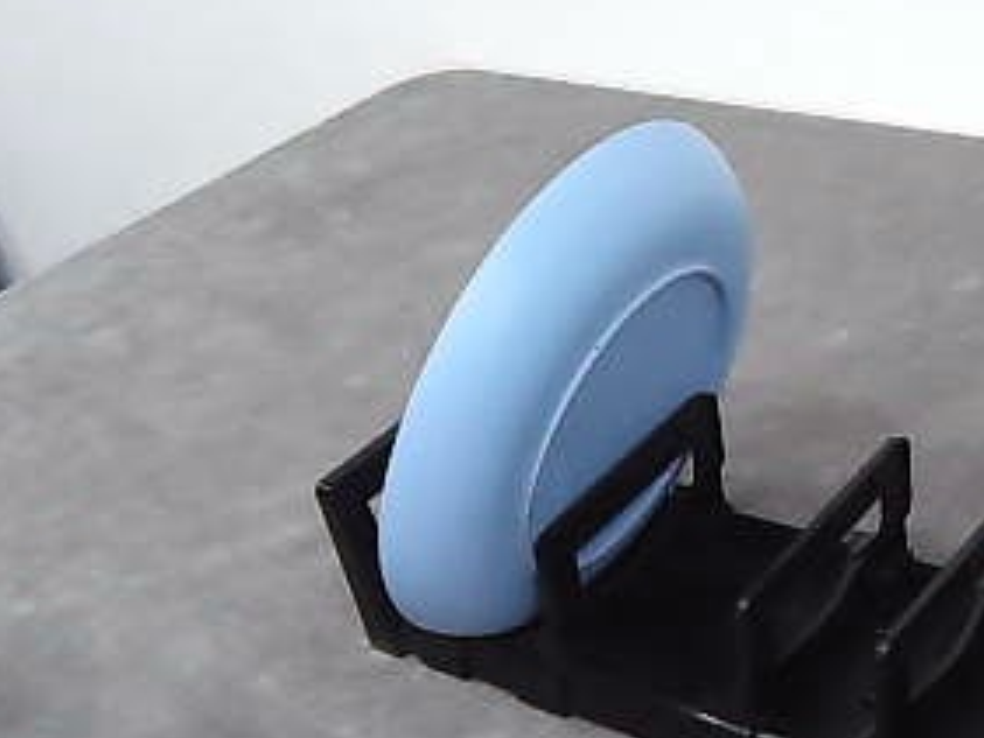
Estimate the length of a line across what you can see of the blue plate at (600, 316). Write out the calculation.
True span ≈ 18.1 cm
Edges: (385, 586), (726, 169)
Span in pixels = √((726 − 385)² + (586 − 169)²) = 539 px
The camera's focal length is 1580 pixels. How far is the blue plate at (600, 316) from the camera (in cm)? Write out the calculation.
Distance = focal length × true span / span in pixels = 1580 × 18.1 / 539 = 53.1 cm
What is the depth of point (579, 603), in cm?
56.3
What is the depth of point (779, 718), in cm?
53.4
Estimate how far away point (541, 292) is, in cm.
46.9
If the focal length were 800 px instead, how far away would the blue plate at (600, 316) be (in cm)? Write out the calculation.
Distance = focal length × true span / span in pixels = 800 × 18.1 / 539 = 26.9 cm
